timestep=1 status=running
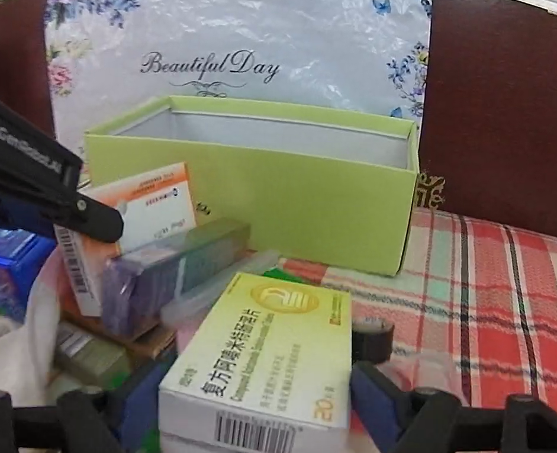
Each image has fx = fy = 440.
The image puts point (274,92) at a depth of 47 cm.
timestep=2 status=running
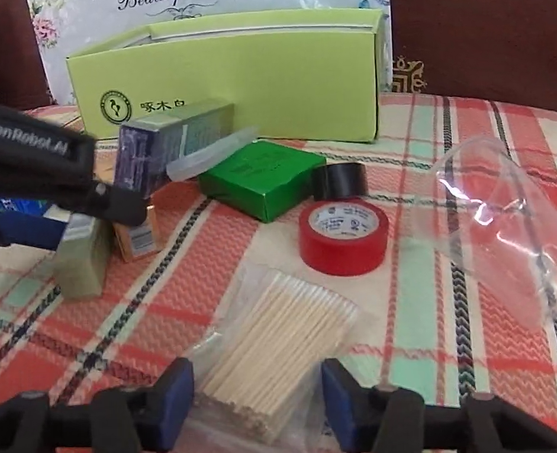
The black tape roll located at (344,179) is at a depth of 24 cm.
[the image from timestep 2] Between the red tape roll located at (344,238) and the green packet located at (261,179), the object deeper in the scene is the green packet.
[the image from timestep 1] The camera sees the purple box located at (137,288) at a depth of 22 cm.
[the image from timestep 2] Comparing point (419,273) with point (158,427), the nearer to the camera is point (158,427).
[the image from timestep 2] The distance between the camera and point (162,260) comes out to 24 cm.
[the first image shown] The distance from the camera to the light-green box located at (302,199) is 33 cm.
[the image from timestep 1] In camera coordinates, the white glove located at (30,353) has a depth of 21 cm.
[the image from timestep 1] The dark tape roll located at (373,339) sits 24 cm from the camera.
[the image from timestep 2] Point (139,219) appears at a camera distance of 20 cm.
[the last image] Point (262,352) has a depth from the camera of 13 cm.
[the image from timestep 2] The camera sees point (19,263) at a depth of 24 cm.
